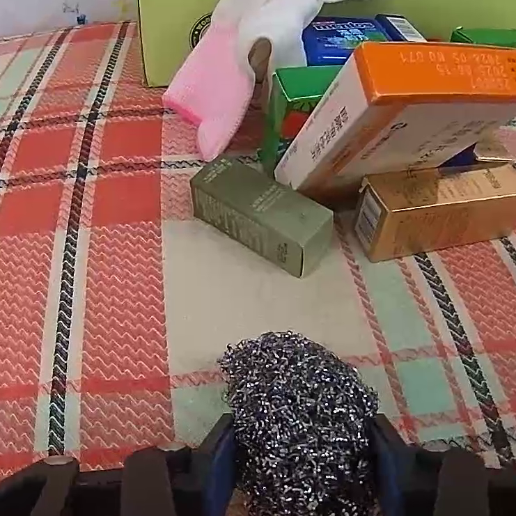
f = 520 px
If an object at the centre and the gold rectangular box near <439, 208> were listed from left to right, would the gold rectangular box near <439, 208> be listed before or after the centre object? after
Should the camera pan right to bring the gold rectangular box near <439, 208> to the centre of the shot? yes
